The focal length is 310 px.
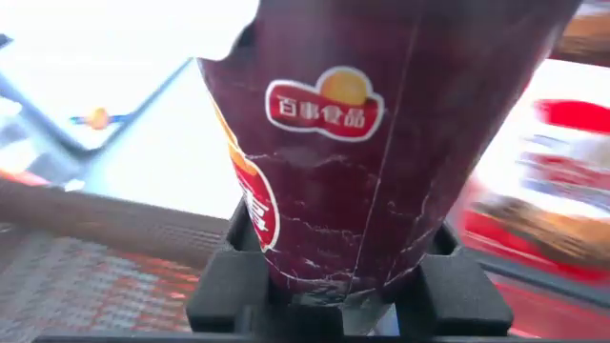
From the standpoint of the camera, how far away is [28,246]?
0.435 meters

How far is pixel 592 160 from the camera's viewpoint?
14.8cm

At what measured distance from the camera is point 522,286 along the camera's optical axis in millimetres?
231

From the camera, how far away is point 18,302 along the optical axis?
0.389m

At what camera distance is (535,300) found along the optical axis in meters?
0.230

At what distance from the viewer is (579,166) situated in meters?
0.153

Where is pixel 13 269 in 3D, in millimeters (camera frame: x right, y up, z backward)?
(-392, -126, -416)

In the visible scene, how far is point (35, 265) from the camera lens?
417 millimetres

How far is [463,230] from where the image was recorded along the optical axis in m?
0.232

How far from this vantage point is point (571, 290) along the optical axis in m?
0.222

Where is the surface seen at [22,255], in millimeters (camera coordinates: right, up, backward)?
(-392, -112, -427)

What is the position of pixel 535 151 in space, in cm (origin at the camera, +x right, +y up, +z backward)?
(11.9, 1.3, -15.8)
